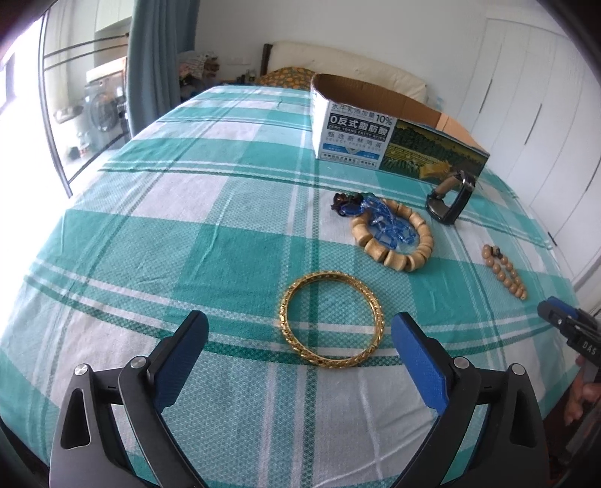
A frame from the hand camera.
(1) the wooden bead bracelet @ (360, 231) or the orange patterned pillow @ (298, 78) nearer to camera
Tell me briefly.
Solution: The wooden bead bracelet is closest.
